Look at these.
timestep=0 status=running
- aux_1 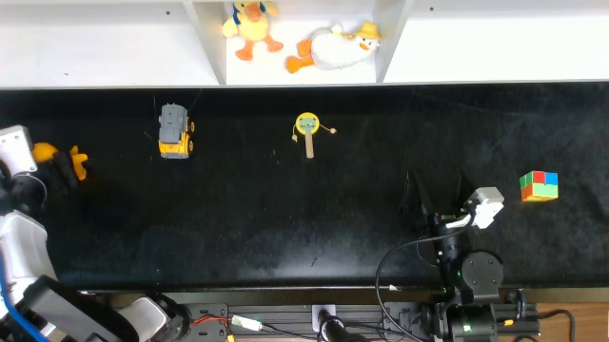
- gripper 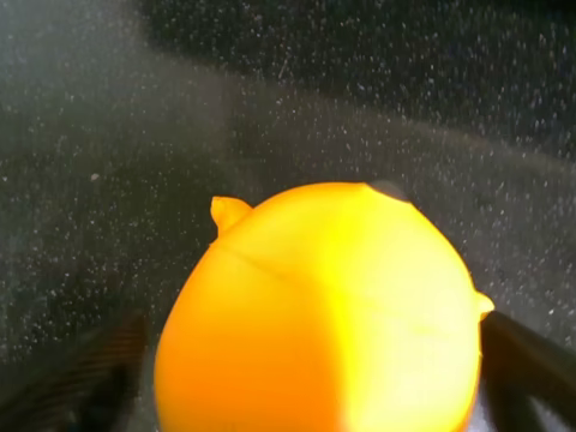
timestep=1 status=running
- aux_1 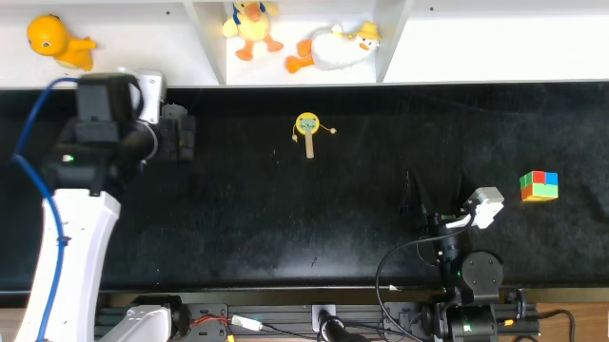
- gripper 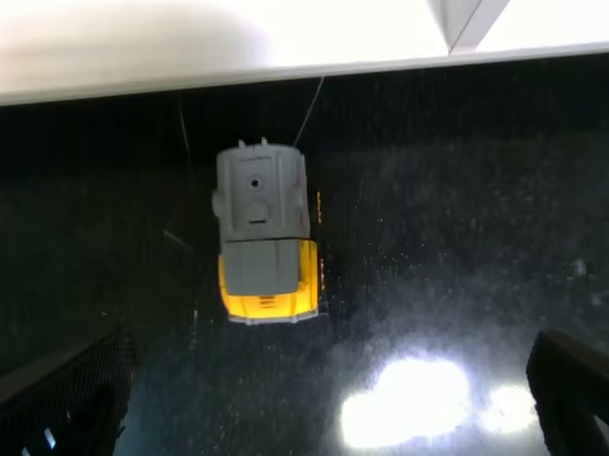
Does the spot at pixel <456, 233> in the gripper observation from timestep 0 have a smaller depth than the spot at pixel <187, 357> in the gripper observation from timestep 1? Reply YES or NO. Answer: YES
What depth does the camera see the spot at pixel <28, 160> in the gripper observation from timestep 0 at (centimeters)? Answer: 22.7 centimeters
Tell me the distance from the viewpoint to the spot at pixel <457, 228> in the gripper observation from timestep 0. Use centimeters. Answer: 19.0 centimeters
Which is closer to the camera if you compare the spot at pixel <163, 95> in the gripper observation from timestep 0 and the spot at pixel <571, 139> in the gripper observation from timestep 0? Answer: the spot at pixel <571, 139> in the gripper observation from timestep 0
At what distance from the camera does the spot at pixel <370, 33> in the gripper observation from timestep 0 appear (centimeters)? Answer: 22.3 centimeters
